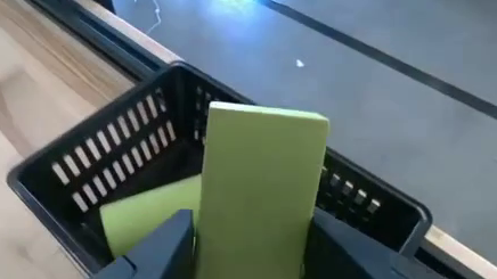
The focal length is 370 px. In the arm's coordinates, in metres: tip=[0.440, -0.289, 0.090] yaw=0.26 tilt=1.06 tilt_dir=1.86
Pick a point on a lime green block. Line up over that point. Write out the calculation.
Lime green block: pixel (259, 205)
Where the gripper would land: (251, 223)
Error right in the picture: about 0.001 m
Error up in the picture: about -0.004 m
Picture right, in the arm's axes = (cos(yaw), sin(yaw)) = (cos(0.26), sin(0.26)) = (0.966, 0.257)
Picture up, in the arm's axes = (-sin(yaw), cos(yaw)) = (-0.257, 0.966)
Move = error right * picture right + error up * picture up = 0.001 * (0.966, 0.257) + (-0.004) * (-0.257, 0.966) = (0.002, -0.004) m
New position = tip + move = (0.440, -0.289) + (0.002, -0.004) = (0.442, -0.293) m
Distance to move = sqrt(0.002^2 + (-0.004)^2) = 0.004 m
Already lined up (within 0.02 m)? 0.004 < 0.02, so yes
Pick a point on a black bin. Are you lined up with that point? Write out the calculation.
Black bin: pixel (72, 165)
Where the gripper would land: (251, 223)
Error right in the picture: about -0.091 m
Error up in the picture: about 0.069 m
Picture right, in the arm's axes = (cos(yaw), sin(yaw)) = (cos(0.26), sin(0.26)) = (0.966, 0.257)
Picture up, in the arm's axes = (-sin(yaw), cos(yaw)) = (-0.257, 0.966)
Move = error right * picture right + error up * picture up = -0.091 * (0.966, 0.257) + 0.069 * (-0.257, 0.966) = (-0.106, 0.043) m
New position = tip + move = (0.440, -0.289) + (-0.106, 0.043) = (0.334, -0.246) m
Distance to move = sqrt((-0.106)^2 + 0.043^2) = 0.114 m
Lined up (within 0.02 m)? 0.114 >= 0.02, so no
